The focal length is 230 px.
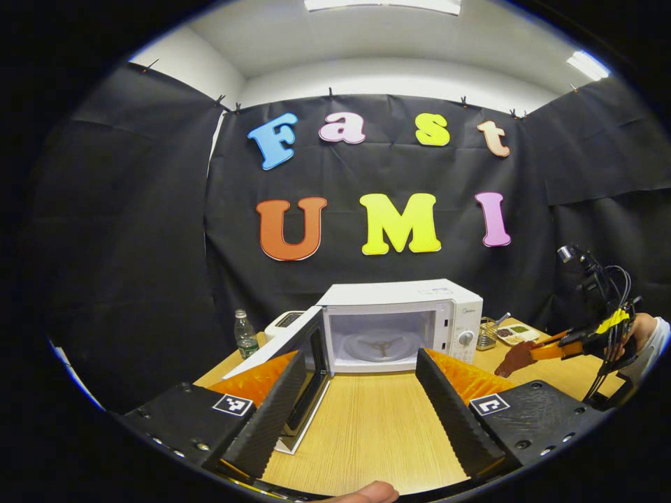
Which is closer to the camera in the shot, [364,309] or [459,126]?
[364,309]

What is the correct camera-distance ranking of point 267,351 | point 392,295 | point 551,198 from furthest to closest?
point 551,198 > point 392,295 > point 267,351

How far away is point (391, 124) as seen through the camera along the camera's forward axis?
2.911 ft

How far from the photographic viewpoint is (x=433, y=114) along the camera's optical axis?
868 mm

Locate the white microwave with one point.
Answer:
[404,324]

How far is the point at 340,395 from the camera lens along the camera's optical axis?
41.3 centimetres

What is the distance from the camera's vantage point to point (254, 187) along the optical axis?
0.909 m

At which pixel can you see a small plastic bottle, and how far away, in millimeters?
[244,334], 495 millimeters

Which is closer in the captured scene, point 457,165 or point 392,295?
point 392,295

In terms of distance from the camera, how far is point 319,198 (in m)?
0.904

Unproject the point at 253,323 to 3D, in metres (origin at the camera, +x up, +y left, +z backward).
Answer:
(-0.355, 0.371, -0.896)

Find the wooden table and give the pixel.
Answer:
(369, 432)

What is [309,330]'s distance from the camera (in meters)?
0.387

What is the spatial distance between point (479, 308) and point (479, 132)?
1.056 meters

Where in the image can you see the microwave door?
(302, 363)

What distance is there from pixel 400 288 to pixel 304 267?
42.1 cm

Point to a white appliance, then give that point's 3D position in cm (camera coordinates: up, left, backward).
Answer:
(282, 322), at (-21.8, 15.2, -57.5)

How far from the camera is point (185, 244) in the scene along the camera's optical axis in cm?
75.9

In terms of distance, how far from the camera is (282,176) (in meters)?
0.913

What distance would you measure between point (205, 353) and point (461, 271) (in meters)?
1.175

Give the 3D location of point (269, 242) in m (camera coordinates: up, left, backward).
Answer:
(0.044, 0.273, -0.892)
